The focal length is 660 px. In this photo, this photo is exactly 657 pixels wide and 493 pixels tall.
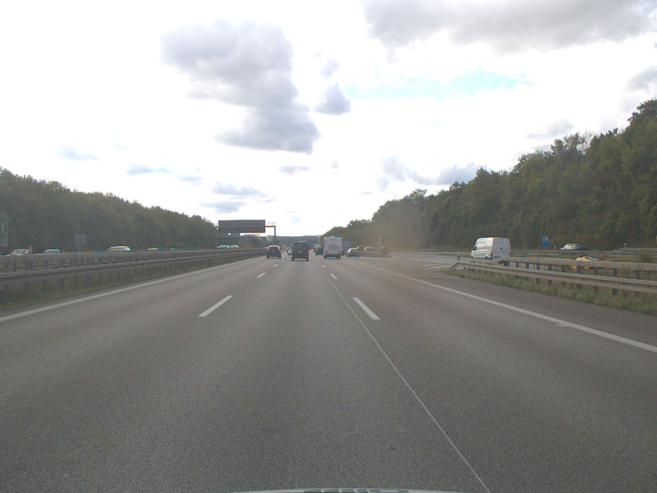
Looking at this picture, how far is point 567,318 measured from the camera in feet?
48.7

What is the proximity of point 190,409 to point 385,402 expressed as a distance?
191cm

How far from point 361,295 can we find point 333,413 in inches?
584

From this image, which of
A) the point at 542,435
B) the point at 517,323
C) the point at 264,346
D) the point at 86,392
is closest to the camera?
the point at 542,435

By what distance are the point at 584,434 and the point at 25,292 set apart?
16188 millimetres

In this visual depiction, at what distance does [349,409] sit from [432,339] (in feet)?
16.6

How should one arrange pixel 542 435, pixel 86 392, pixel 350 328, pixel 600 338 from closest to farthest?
pixel 542 435 → pixel 86 392 → pixel 600 338 → pixel 350 328

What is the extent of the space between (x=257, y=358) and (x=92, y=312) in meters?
7.29

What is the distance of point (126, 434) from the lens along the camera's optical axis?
547 centimetres

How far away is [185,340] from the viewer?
1071cm

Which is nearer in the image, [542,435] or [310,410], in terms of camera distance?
[542,435]

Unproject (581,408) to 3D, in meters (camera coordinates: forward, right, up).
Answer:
(6.47, 2.45, -1.49)

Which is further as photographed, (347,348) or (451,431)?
(347,348)

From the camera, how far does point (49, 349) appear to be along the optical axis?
9.58m

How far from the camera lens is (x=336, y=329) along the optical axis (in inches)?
491

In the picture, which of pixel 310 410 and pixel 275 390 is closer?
pixel 310 410

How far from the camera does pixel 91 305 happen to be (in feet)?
55.1

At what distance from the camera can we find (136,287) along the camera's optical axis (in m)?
23.8

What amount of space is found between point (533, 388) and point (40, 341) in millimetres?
7554

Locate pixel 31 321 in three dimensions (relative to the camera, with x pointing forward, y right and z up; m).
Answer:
(13.09, -5.89, -1.42)

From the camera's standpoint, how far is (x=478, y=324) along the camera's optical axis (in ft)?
44.3

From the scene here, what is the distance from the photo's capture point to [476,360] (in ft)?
30.1

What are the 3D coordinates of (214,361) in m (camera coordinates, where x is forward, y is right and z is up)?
(8.83, -1.52, -1.46)
